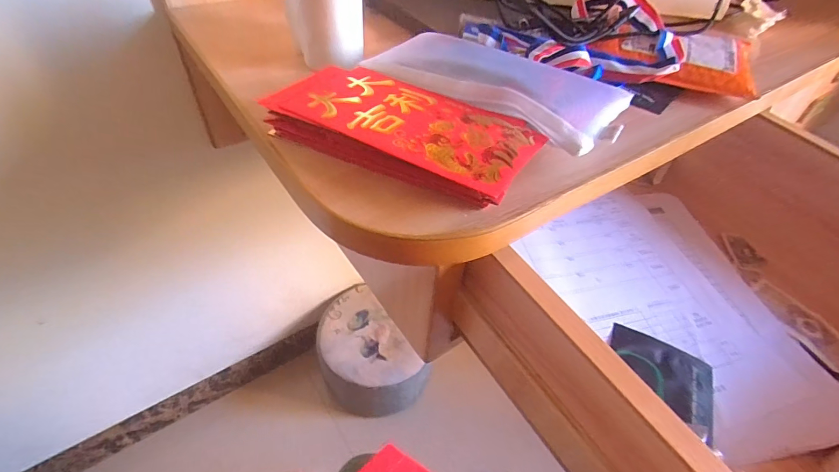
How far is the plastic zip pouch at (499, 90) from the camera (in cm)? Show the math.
Edge pixels: (374, 57), (608, 134)
True size ~ 19.6 cm
Size in the image = sqrt((608 - 374)**2 + (134 - 57)**2) = 246 px
Focal length ~ 410 px
Distance from the camera = focal length * true size / size in the image = 410 * 19.6 / 246 = 32.7 cm
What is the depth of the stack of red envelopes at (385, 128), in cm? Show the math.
Edge pixels: (262, 97), (511, 181)
True size ~ 18.6 cm
Size in the image = sqrt((511 - 262)**2 + (181 - 97)**2) = 263 px
Distance from the camera = focal length * true size / size in the image = 410 * 18.6 / 263 = 29.0 cm
